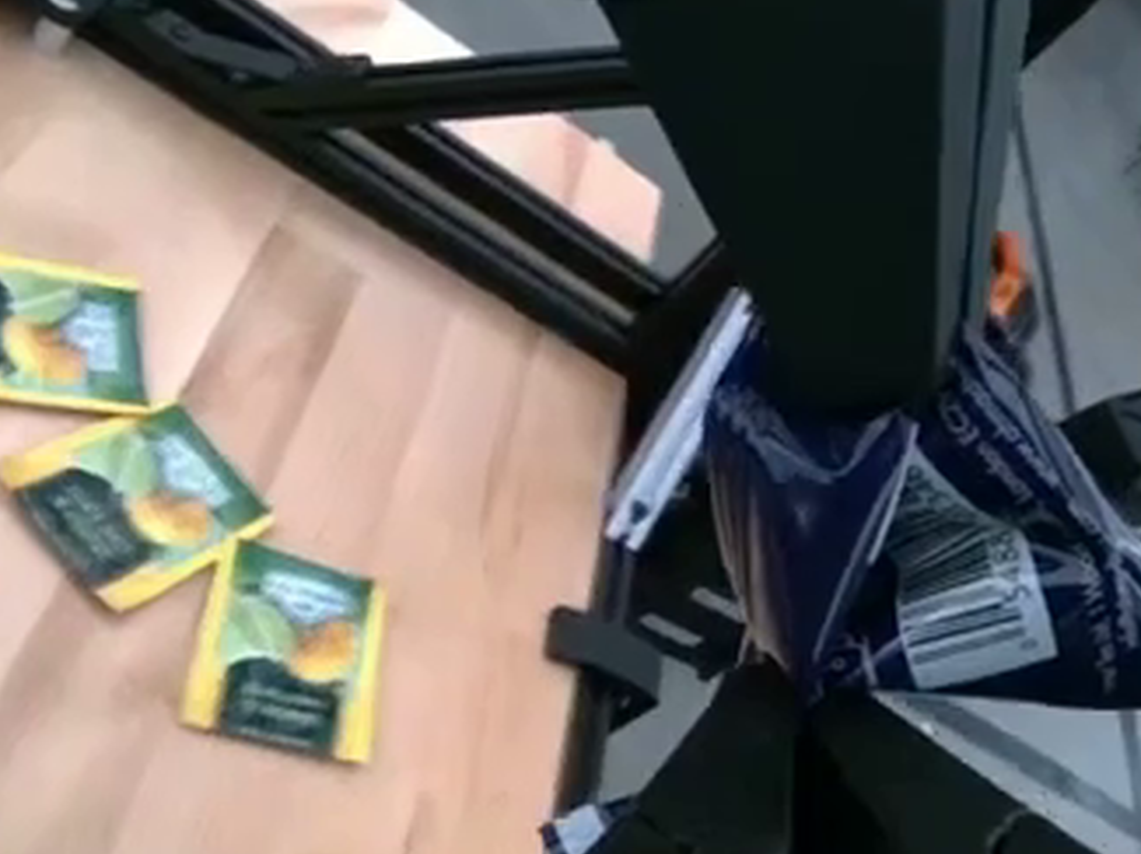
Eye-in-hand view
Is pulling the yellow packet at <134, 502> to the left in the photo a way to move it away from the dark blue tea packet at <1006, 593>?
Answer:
yes
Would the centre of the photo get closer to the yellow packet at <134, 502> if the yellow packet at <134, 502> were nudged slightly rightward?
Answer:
yes
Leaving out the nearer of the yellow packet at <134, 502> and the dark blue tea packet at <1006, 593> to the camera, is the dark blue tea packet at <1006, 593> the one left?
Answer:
no
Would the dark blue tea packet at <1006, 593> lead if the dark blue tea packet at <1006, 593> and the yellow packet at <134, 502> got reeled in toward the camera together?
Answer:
yes
